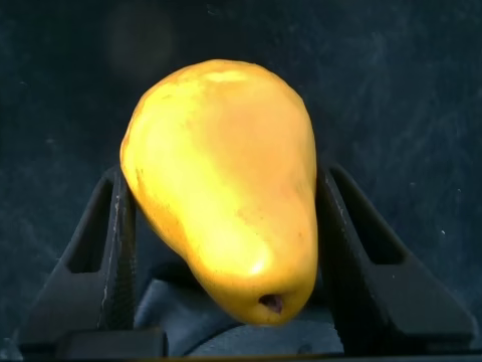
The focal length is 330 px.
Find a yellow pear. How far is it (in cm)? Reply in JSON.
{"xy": [224, 186], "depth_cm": 8.4}
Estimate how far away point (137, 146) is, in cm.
9.8
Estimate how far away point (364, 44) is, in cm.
16.9
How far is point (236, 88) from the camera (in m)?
0.095
